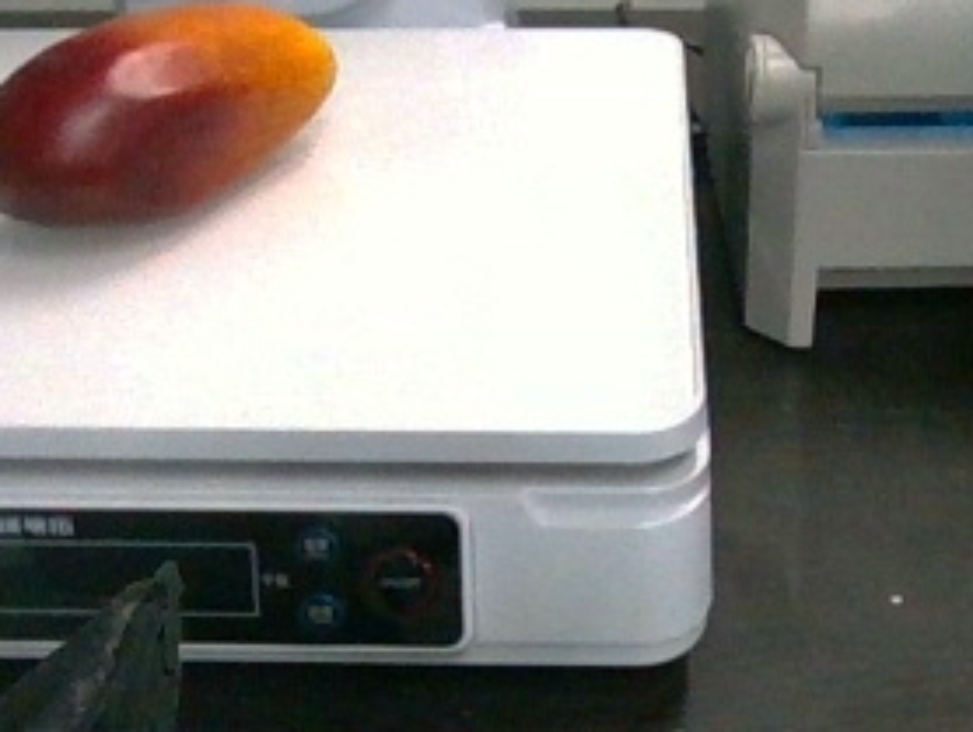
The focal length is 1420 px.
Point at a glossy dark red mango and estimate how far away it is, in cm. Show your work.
Pixel: (152, 110)
Edge pixels: (133, 17), (169, 216)
Span in pixels = sqrt((169 - 133)**2 + (216 - 17)**2) = 202 px
Physical span ~ 6.0 cm
Depth = focal length * physical span / span in pixels = 1420 * 6.0 / 202 = 42.2 cm
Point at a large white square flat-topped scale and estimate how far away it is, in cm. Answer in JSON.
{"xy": [470, 443], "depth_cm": 34.2}
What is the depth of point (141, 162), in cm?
40.4
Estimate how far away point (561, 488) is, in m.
0.349
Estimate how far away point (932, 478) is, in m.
0.469
